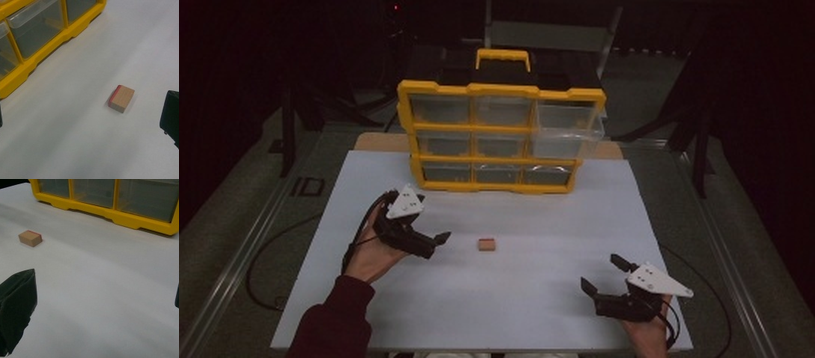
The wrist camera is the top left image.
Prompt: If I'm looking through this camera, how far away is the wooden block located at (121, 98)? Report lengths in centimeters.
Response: I'd say 24 centimeters.

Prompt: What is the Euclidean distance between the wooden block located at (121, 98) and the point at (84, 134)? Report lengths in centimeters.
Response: About 7 centimeters, straight-line.

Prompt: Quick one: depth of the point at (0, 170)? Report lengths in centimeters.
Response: Somewhere near 19 centimeters.

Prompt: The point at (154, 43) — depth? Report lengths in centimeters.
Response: The depth is 33 centimeters.

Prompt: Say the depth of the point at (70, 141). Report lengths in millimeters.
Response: Approximately 212 millimeters.

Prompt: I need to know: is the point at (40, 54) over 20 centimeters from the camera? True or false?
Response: true

